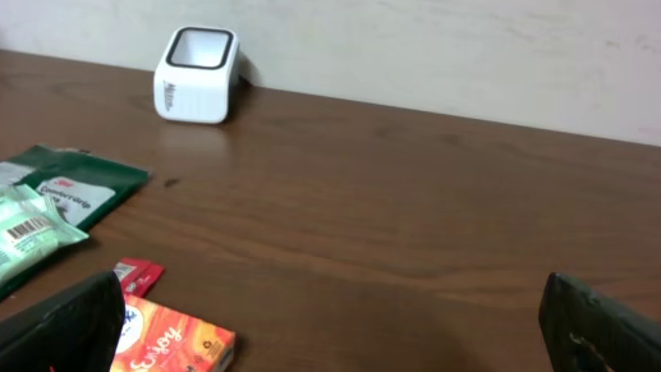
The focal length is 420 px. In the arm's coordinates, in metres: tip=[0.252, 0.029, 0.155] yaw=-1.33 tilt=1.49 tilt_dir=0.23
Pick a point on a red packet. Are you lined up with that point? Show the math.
Red packet: pixel (139, 272)
Spot straight below the gripper: below the image
Error right in the image ≈ -0.127 m
Error up in the image ≈ 0.152 m
Image right, in the arm's axes = (cos(yaw), sin(yaw)) = (cos(-1.33), sin(-1.33)) = (0.238, -0.971)
Image up, in the arm's axes = (-sin(yaw), cos(yaw)) = (0.971, 0.238)
Move = error right * image right + error up * image up = -0.127 * (0.238, -0.971) + 0.152 * (0.971, 0.238) = (0.117, 0.159) m
Target = tip + move = (0.252, 0.029) + (0.117, 0.159) = (0.369, 0.188) m
Distance to move = sqrt(0.117^2 + 0.159^2) = 0.197 m
Lined up (within 0.02 m)? 0.197 >= 0.02, so no
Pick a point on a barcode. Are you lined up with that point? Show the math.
Barcode: pixel (37, 223)
Spot straight below the gripper: below the image
Error right in the image ≈ -0.201 m
Error up in the image ≈ 0.167 m
Image right, in the arm's axes = (cos(yaw), sin(yaw)) = (cos(-1.33), sin(-1.33)) = (0.238, -0.971)
Image up, in the arm's axes = (-sin(yaw), cos(yaw)) = (0.971, 0.238)
Move = error right * image right + error up * image up = -0.201 * (0.238, -0.971) + 0.167 * (0.971, 0.238) = (0.114, 0.235) m
Target = tip + move = (0.252, 0.029) + (0.114, 0.235) = (0.366, 0.264) m
Distance to move = sqrt(0.114^2 + 0.235^2) = 0.261 m
Lined up (within 0.02 m)? 0.261 >= 0.02, so no
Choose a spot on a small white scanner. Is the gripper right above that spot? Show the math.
Small white scanner: pixel (196, 72)
Spot straight below the gripper: below the image
Error right in the image ≈ -0.149 m
Error up in the image ≈ 0.402 m
Image right, in the arm's axes = (cos(yaw), sin(yaw)) = (cos(-1.33), sin(-1.33)) = (0.238, -0.971)
Image up, in the arm's axes = (-sin(yaw), cos(yaw)) = (0.971, 0.238)
Move = error right * image right + error up * image up = -0.149 * (0.238, -0.971) + 0.402 * (0.971, 0.238) = (0.355, 0.240) m
Target = tip + move = (0.252, 0.029) + (0.355, 0.240) = (0.607, 0.269) m
Distance to move = sqrt(0.355^2 + 0.240^2) = 0.429 m
Lined up (within 0.02 m)? 0.429 >= 0.02, so no
